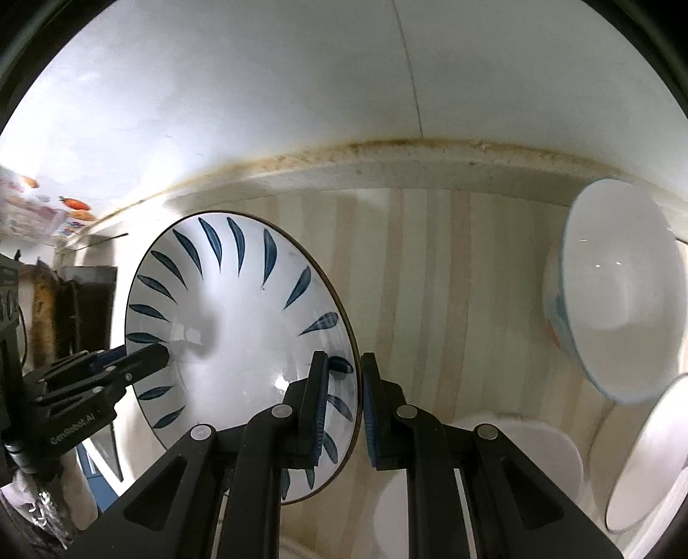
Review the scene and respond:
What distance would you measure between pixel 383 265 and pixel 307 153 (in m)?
0.092

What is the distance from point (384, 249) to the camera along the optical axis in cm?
17.5

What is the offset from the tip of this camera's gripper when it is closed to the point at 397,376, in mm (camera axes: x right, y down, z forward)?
(33, 15, 34)

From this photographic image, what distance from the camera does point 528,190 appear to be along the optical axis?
5.44 inches

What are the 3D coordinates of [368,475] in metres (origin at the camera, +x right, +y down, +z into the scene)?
(0.017, 0.128, 0.158)

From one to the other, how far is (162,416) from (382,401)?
17.2 centimetres

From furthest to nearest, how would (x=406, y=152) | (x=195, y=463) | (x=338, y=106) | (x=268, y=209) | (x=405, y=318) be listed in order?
(x=268, y=209) > (x=405, y=318) > (x=406, y=152) > (x=338, y=106) > (x=195, y=463)

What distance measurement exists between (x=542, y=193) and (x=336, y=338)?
0.546 ft

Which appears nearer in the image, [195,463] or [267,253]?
[195,463]

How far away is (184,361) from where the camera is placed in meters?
0.155

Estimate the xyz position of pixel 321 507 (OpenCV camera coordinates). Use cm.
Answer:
(-1.9, 17.1, 16.4)

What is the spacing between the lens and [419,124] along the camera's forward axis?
120 mm

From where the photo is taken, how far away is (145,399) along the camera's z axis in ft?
0.478

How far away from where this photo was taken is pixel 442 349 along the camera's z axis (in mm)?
157

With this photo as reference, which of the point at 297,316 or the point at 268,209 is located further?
the point at 268,209

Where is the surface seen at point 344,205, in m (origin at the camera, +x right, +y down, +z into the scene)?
(-0.001, -0.066, 0.186)

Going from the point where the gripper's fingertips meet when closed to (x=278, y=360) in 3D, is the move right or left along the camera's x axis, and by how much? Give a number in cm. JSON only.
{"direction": "left", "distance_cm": 3.7}

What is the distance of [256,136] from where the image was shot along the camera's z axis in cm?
14.1

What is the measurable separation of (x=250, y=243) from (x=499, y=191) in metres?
0.163

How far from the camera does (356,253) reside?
7.11 inches

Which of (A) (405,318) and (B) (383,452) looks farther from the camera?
(A) (405,318)

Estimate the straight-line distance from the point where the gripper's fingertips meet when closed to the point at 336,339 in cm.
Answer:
2.2

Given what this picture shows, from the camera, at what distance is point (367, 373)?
0.096m

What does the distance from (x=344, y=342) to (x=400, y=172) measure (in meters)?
0.114

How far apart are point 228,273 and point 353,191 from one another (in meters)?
0.106

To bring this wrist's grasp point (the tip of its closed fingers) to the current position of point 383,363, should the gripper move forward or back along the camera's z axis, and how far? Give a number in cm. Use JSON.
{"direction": "forward", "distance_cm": 3.8}

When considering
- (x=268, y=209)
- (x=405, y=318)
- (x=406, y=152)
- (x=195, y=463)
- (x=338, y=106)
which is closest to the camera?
(x=195, y=463)
